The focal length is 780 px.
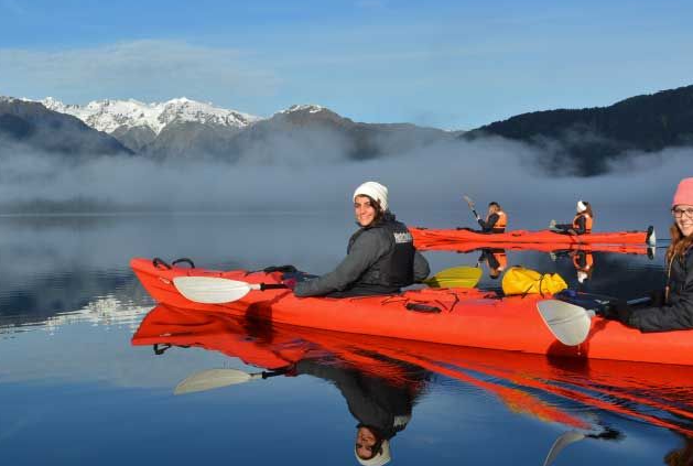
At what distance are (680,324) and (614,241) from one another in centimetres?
2740

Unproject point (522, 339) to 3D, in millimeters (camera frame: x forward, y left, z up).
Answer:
(11195, -2526, -1528)

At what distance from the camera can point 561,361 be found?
1067 centimetres

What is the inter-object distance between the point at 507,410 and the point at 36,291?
15580 millimetres

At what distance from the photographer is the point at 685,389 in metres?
9.08

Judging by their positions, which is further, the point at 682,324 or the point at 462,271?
the point at 462,271

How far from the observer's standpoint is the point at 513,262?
3032 centimetres

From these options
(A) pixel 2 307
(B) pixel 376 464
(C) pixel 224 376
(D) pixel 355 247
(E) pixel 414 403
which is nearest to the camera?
(B) pixel 376 464

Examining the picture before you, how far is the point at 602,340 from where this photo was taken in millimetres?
10433

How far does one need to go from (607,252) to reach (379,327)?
85.0ft

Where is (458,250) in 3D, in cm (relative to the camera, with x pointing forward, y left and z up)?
(3784, -546, -85)

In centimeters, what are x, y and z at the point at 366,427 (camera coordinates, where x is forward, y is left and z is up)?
(813, -21, -201)

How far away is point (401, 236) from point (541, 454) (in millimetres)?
5808

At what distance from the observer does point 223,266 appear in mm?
26560

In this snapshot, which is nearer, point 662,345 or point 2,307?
point 662,345

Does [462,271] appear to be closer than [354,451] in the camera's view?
No

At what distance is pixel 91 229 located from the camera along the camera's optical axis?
7136 centimetres

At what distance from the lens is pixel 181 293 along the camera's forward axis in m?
15.4

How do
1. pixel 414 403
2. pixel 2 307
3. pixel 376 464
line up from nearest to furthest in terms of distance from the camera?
pixel 376 464 → pixel 414 403 → pixel 2 307

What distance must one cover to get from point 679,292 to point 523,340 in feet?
7.48

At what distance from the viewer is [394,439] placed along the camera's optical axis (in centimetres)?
774

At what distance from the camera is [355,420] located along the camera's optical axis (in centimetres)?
841

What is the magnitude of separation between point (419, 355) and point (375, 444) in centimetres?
396
